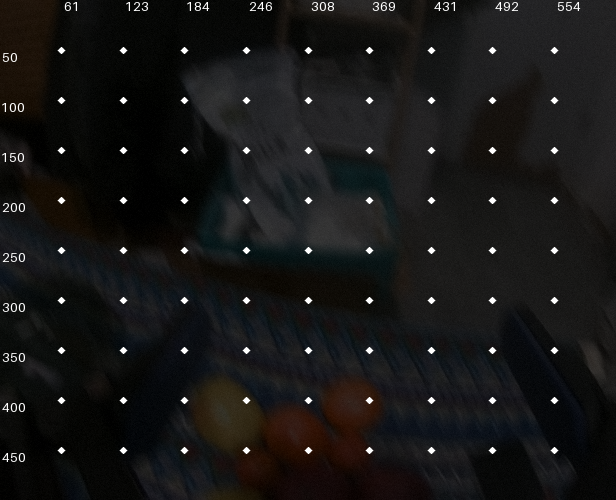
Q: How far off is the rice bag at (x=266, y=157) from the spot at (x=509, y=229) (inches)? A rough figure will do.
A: 44 inches.
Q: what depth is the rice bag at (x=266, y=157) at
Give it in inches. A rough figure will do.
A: 26 inches.
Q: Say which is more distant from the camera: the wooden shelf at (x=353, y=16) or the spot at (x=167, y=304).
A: The wooden shelf at (x=353, y=16).
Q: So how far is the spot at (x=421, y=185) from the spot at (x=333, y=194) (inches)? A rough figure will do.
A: 28 inches.
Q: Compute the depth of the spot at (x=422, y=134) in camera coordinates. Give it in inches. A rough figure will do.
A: 44 inches.
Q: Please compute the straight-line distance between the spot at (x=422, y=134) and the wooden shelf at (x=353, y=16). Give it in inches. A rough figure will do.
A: 21 inches.
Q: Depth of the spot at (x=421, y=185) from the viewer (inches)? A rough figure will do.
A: 49 inches.
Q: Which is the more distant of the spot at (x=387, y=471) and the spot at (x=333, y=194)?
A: The spot at (x=333, y=194).
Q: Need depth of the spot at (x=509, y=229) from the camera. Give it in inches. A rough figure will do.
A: 52 inches.
